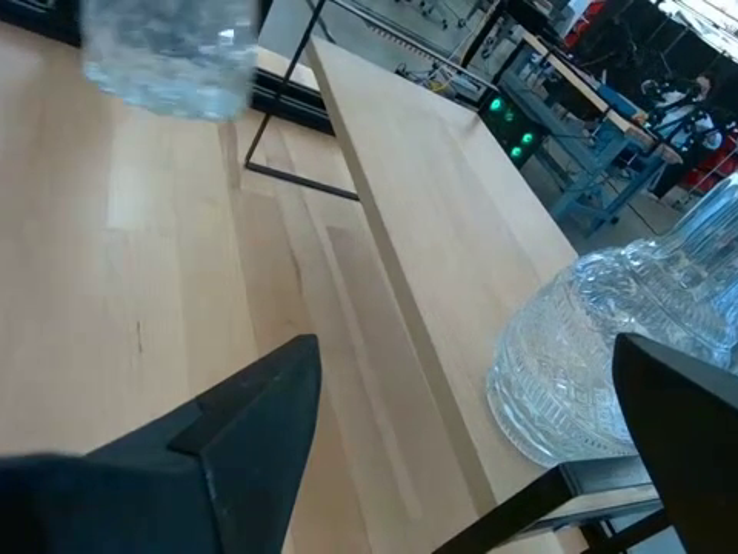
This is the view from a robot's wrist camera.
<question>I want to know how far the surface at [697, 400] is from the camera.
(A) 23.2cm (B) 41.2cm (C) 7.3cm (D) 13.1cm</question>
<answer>C</answer>
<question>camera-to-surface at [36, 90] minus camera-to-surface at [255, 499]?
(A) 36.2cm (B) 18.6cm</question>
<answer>A</answer>
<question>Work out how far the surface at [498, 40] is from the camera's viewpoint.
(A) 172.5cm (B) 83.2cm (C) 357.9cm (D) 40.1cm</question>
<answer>C</answer>
